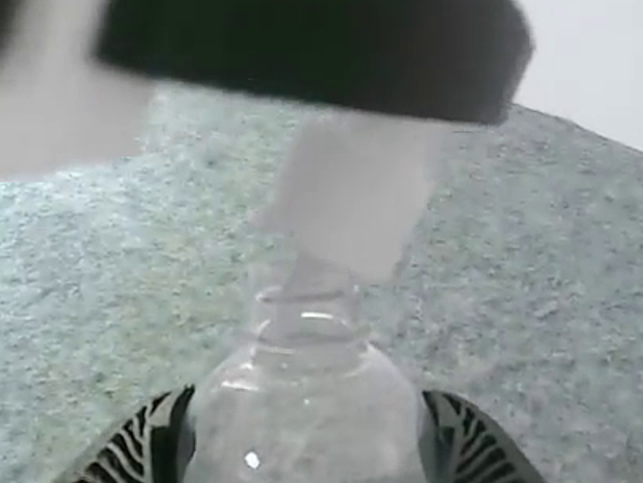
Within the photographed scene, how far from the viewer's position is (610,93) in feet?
1.40

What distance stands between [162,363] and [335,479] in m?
0.18

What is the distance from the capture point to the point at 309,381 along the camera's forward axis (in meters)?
0.12

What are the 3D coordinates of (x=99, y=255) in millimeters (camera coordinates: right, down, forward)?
(-102, 6, 334)

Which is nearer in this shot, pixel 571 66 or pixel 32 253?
pixel 32 253

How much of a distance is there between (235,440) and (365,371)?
0.93 inches

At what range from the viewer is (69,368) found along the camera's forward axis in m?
0.28

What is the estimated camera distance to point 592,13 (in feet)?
1.37

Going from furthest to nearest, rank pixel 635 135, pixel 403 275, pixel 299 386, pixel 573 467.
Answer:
pixel 635 135, pixel 403 275, pixel 573 467, pixel 299 386

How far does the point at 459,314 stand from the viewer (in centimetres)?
30.2

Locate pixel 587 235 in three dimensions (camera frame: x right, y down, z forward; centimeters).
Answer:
(12.7, -0.3, 34.2)

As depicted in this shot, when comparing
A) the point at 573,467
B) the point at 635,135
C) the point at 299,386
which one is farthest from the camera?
the point at 635,135

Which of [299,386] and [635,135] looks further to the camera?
[635,135]

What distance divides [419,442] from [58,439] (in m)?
0.18

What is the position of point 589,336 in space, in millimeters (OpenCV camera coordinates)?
(109, 39, 291)

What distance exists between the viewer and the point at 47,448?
0.26m

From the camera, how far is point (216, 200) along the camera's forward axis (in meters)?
0.36

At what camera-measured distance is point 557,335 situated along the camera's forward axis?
292 mm

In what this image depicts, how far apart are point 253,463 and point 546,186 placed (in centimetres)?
29.8

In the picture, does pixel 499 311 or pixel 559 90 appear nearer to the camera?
pixel 499 311

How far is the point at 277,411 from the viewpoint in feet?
0.37

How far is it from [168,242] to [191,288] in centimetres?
3.4

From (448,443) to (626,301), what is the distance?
22.6 centimetres
